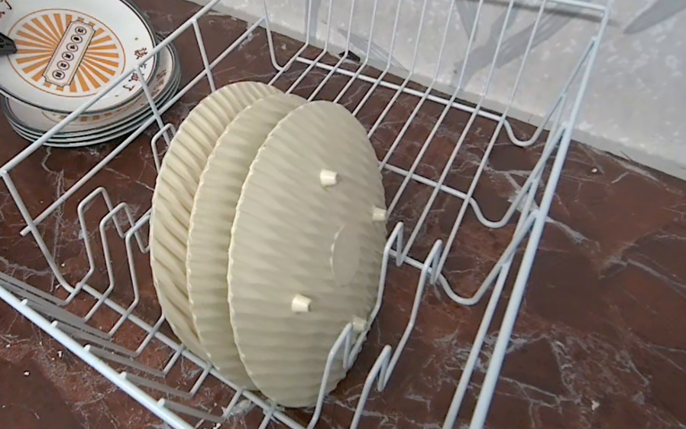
Report the point-to-point distance between the dish rack at (401, 24) and point (235, 279). (Unit: centimetres) approximately 43.9 cm
Report the point-to-point distance between point (273, 74) and point (158, 339). (Unit: centimetres) approximately 33.6 cm
Report the point-to-point distance between point (313, 313) and point (179, 211). (Unit: centimetres) approximately 9.7 cm
Report the point-to-point distance between point (565, 346) and point (273, 313). (Unit: centimetres) approximately 23.1 cm
What distance separates the dish rack at (401, 24) from the camera? (Unit: centimetres) approximately 61.5 cm
